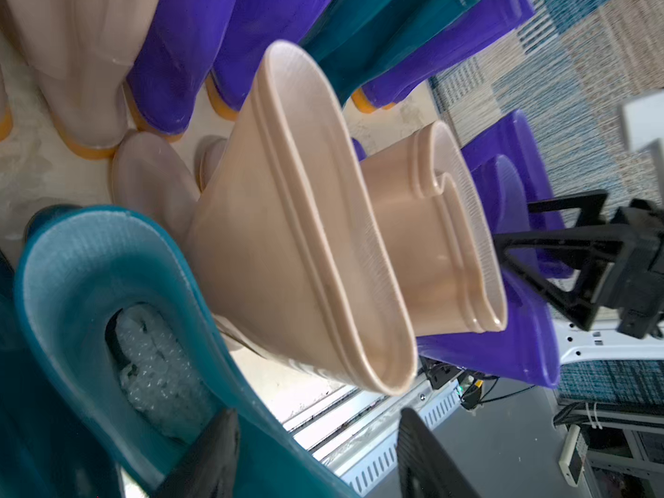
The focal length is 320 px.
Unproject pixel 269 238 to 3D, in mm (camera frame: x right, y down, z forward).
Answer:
(-35, -5, 170)

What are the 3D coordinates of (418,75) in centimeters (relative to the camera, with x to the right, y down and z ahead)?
(14.7, -27.9, 54.5)

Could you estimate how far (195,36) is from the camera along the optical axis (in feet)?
0.777

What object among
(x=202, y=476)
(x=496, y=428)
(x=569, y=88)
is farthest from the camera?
(x=569, y=88)

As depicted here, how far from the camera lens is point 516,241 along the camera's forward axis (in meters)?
0.233

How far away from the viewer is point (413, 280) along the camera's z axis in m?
0.255

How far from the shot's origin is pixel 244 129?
0.553ft

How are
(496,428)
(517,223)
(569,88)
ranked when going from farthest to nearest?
(569,88)
(496,428)
(517,223)

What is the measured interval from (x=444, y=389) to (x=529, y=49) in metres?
0.695

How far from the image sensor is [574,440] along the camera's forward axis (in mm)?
716

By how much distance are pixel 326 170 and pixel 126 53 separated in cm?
17.7

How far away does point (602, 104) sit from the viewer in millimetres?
624

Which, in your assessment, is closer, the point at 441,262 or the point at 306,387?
the point at 441,262

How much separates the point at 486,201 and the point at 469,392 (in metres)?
0.446

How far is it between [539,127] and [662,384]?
538mm

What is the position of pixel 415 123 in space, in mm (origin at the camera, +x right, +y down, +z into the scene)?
(182, -261, 704)

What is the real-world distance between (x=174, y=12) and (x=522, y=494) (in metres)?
0.845

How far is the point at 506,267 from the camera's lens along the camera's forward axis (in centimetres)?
24.3

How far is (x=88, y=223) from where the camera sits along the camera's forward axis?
3.85 inches

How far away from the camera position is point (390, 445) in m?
0.465

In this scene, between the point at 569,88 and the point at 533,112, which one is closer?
the point at 569,88

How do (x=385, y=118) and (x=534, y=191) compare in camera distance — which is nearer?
(x=534, y=191)

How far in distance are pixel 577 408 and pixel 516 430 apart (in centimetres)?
20.1
